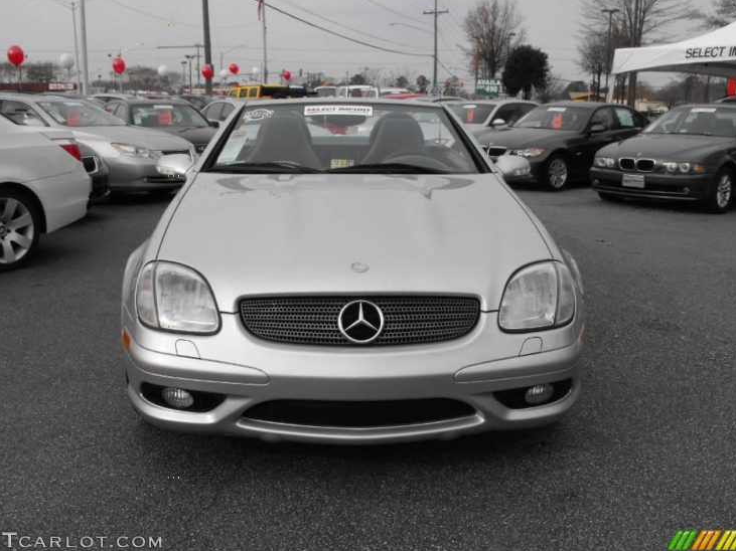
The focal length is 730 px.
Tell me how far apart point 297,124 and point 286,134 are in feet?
0.34

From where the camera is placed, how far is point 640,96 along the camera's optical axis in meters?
73.9

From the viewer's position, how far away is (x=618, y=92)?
51.7 meters

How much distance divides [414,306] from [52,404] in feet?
6.09

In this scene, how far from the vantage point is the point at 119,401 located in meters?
3.38

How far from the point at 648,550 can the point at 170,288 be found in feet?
5.96

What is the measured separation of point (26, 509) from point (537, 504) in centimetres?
175

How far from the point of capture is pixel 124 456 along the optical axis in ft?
9.39

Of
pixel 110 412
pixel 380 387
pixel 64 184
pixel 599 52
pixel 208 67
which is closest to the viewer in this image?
pixel 380 387

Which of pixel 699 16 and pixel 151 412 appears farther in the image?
pixel 699 16

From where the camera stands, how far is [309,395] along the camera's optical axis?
7.88 ft

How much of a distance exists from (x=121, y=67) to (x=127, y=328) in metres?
30.1

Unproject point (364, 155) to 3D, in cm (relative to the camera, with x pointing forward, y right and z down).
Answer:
(400, -2, -66)

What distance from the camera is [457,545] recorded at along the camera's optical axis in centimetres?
232

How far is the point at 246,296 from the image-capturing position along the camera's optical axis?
251cm

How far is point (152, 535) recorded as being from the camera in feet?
7.73

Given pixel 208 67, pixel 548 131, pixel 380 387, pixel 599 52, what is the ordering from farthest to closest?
pixel 599 52 → pixel 208 67 → pixel 548 131 → pixel 380 387

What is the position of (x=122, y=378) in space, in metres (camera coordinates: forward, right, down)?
(3.64, -1.22, 0.51)

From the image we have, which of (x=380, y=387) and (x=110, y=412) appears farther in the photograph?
(x=110, y=412)

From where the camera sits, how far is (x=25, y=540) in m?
2.31

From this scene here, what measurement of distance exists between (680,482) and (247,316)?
5.56ft

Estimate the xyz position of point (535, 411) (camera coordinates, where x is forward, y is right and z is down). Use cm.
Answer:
(264, 60, 49)

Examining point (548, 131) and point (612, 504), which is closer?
point (612, 504)
